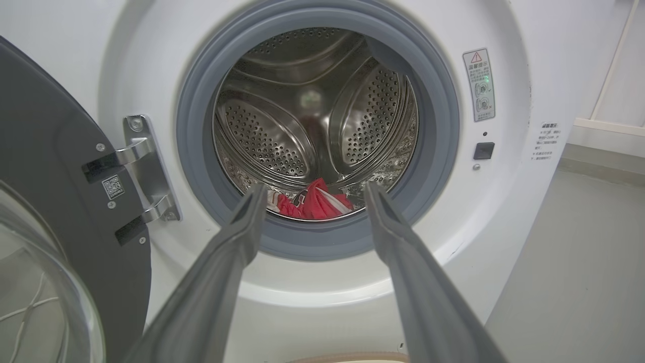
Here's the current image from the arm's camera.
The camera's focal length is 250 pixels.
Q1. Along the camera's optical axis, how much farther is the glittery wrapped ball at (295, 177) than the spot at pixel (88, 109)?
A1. The camera can't see the glittery wrapped ball from here.

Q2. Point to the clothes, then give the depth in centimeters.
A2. (315, 201), 50.0 centimeters

